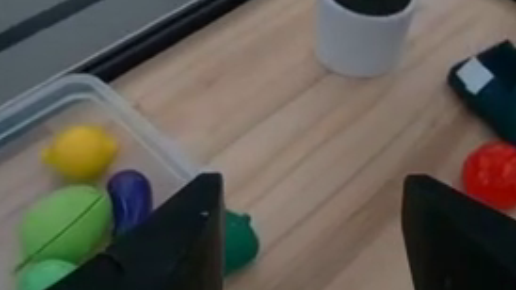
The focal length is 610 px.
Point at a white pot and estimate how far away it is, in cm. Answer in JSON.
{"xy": [366, 21], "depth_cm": 55.8}
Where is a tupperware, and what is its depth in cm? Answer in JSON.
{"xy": [40, 219], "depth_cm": 42.9}
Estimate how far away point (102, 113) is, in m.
0.55
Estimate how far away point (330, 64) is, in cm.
61.1
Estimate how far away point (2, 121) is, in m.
0.46
